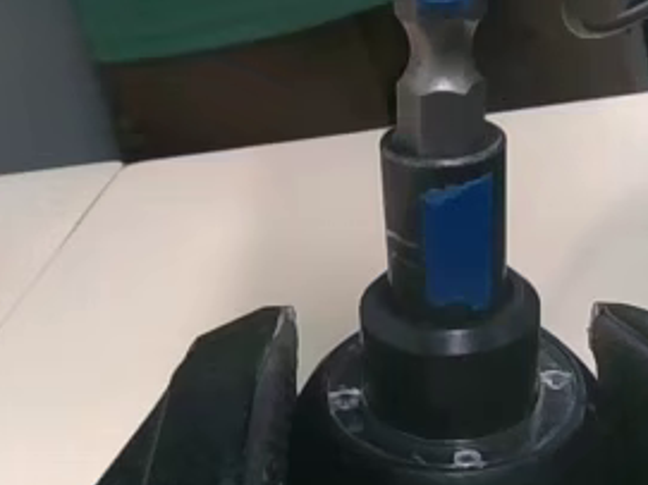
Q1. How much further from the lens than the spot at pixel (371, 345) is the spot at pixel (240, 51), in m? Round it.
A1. 0.58 meters.

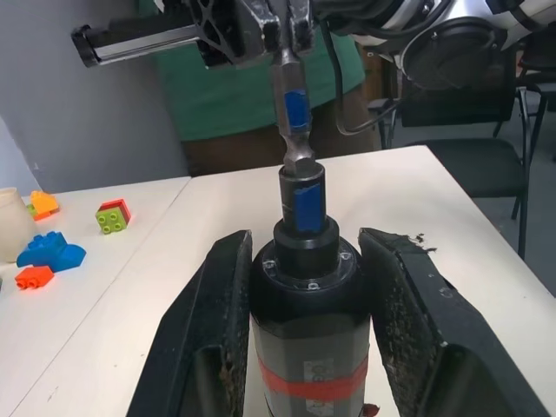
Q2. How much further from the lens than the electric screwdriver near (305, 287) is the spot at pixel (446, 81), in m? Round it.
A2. 0.17 meters.

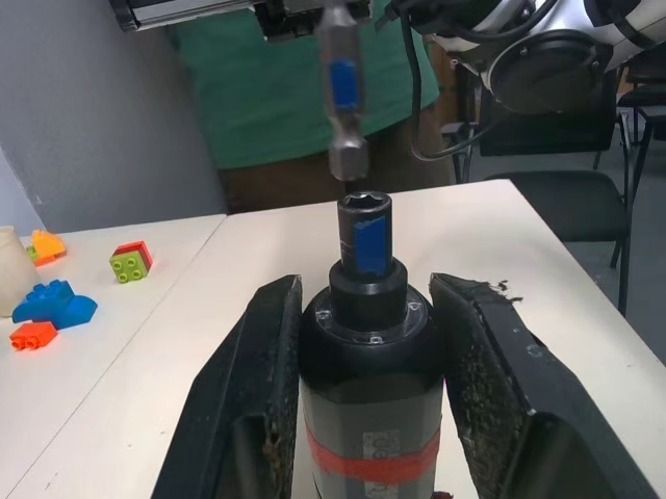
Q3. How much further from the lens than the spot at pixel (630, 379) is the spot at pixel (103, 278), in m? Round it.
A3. 0.25 meters.

